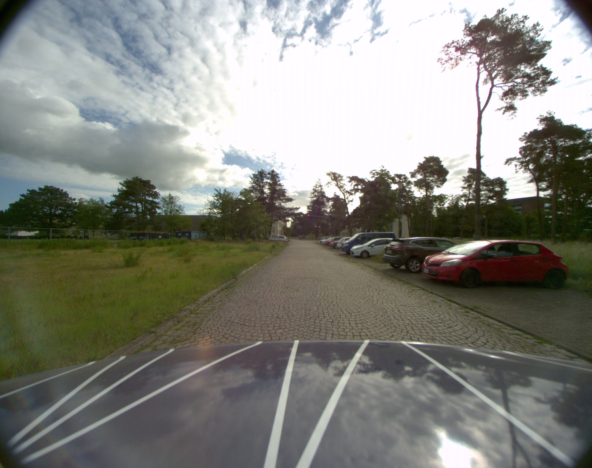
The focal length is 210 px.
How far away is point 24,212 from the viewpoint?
193ft

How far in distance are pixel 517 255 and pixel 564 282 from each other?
4.88 feet

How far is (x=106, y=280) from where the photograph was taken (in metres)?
7.21

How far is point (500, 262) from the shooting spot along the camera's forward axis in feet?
21.1

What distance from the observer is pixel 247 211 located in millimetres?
39231

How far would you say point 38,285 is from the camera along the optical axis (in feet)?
21.6

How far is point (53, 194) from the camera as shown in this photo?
66496 millimetres

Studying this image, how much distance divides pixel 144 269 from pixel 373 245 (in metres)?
14.0

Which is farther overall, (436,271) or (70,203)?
(70,203)

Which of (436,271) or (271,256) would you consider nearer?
(436,271)

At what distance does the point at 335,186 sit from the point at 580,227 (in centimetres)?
8438

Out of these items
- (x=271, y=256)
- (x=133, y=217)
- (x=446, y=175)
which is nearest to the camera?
(x=271, y=256)

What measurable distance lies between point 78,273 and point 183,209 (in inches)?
2559

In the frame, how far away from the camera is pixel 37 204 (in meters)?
59.3

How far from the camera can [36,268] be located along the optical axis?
31.8 ft

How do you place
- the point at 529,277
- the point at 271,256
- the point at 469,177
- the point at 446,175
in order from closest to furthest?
the point at 529,277
the point at 271,256
the point at 446,175
the point at 469,177

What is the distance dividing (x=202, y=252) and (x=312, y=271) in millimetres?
11098

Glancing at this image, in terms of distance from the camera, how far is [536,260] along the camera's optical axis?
6.38 m

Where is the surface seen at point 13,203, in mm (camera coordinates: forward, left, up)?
(63387, 86409, 9901)

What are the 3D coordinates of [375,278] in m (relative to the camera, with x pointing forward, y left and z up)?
(8.42, -3.16, -1.72)

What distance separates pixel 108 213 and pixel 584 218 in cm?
15250

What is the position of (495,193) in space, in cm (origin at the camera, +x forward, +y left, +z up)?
(5364, -5127, 1090)

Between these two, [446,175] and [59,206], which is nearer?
[446,175]
